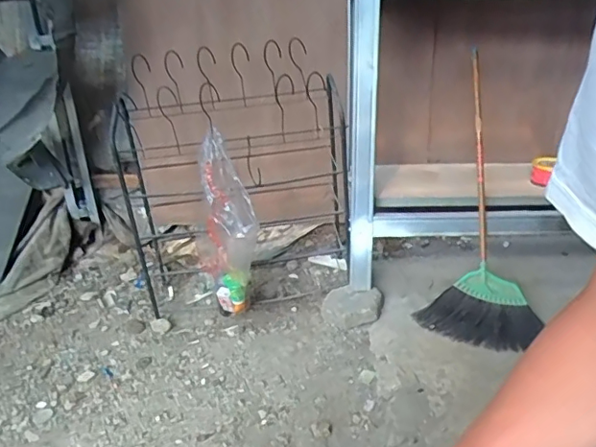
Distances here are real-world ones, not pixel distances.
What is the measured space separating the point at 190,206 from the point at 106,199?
42.3 centimetres

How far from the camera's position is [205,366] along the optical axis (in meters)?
1.71

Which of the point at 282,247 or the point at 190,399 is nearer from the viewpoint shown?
the point at 190,399

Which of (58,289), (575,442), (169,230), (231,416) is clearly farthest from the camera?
(169,230)

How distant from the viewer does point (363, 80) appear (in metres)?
1.56

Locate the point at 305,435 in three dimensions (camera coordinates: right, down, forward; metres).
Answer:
(0.021, 0.555, 1.435)

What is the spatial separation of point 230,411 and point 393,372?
0.47 m

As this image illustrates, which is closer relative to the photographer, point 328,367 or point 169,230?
point 328,367

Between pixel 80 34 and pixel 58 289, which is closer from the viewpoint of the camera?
pixel 80 34

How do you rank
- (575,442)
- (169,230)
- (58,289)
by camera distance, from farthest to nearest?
(169,230), (58,289), (575,442)

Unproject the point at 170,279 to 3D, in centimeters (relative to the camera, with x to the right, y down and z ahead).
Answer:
(-48.5, 21.4, 211.4)

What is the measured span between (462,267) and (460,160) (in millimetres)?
415

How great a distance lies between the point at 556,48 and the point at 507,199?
582 mm

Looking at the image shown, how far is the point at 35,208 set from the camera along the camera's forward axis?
86.71 inches

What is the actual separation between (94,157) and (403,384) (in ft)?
4.83

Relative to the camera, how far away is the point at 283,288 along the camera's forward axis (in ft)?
6.72

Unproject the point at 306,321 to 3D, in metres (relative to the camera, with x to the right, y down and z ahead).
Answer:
(0.030, 0.336, 1.879)

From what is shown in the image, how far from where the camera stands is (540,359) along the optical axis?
0.36 metres

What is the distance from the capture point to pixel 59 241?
216.7 centimetres

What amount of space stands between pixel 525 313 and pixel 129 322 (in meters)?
1.32

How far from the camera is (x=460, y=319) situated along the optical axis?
5.576ft

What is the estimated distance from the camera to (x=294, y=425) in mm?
1473

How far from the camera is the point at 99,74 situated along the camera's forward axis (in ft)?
6.68
